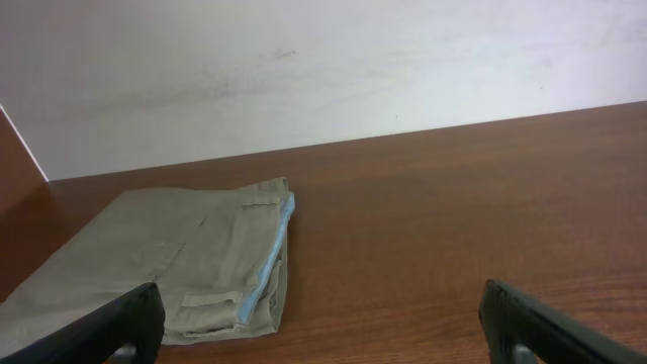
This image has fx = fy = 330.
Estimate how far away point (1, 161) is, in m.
0.57
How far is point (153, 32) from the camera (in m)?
0.53
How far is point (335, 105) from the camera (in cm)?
60.0
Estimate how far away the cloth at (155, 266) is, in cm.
35.7
